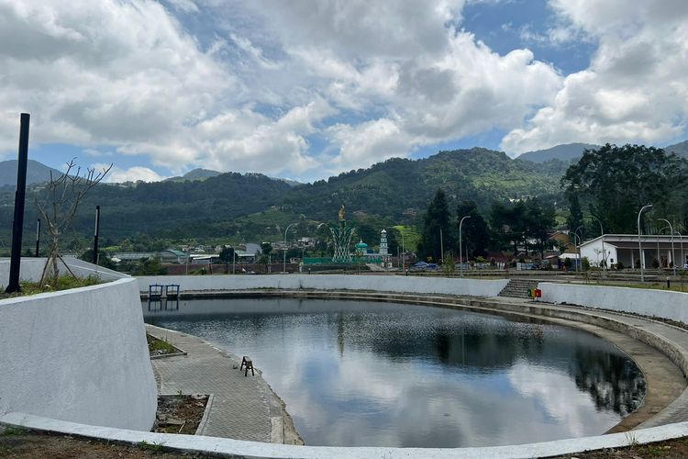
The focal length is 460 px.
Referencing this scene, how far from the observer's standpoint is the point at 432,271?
183 ft

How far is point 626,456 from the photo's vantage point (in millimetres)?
6137

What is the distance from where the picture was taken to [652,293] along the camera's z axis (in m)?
23.6

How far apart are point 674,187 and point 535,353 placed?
225 ft

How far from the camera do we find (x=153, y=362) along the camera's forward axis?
17.5 m

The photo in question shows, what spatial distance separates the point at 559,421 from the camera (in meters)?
12.6

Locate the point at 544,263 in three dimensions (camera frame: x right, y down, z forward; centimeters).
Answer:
(2565, 440, 5934)

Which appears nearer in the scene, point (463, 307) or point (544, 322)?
point (544, 322)

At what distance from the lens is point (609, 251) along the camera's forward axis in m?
52.7

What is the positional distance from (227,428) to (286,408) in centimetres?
372

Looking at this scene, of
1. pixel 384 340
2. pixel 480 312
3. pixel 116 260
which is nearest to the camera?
pixel 384 340

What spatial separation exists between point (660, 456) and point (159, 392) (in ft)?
39.7

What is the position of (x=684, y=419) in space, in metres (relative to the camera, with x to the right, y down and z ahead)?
(7.41, 4.14, 10.08)

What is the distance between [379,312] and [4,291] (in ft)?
90.6

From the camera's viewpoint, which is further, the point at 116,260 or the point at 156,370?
the point at 116,260

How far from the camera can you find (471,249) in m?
70.4

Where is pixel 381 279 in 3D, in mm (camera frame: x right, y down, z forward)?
(3705, 4985, 46250)

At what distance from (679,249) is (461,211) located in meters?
27.2

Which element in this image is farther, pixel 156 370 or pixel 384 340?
pixel 384 340

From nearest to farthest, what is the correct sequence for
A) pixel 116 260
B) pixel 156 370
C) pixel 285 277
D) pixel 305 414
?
pixel 305 414
pixel 156 370
pixel 285 277
pixel 116 260

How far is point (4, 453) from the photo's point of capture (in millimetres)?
5332

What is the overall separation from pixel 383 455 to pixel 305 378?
12.3m

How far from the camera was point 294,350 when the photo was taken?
2239 centimetres
